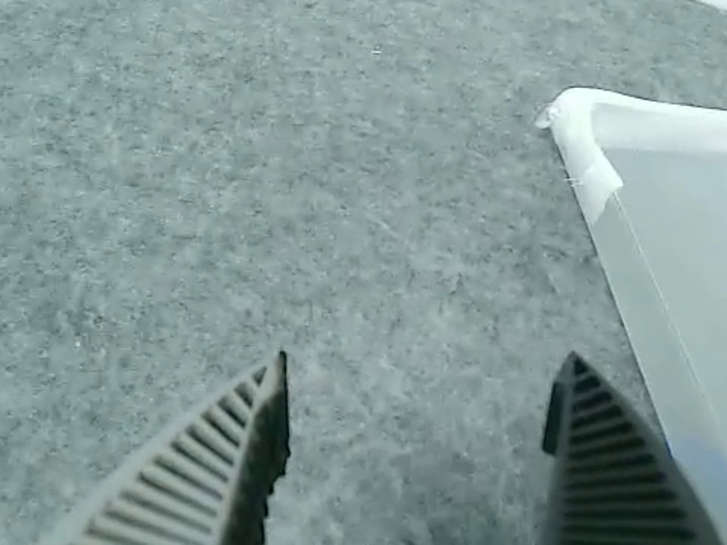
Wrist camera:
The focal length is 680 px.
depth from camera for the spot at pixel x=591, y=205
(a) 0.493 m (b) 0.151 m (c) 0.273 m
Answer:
(c) 0.273 m
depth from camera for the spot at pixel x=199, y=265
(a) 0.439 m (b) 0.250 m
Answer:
(b) 0.250 m
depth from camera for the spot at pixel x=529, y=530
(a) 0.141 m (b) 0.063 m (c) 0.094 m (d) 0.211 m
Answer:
(d) 0.211 m
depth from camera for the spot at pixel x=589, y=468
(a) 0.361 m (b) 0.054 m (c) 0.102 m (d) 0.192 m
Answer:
(c) 0.102 m
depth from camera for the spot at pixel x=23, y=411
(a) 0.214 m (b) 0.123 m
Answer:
(a) 0.214 m
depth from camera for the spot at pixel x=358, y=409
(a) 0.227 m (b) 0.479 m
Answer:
(a) 0.227 m
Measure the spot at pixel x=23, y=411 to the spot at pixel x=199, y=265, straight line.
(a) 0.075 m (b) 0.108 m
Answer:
(a) 0.075 m
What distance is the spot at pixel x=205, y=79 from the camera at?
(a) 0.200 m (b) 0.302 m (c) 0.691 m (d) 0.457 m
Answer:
(b) 0.302 m
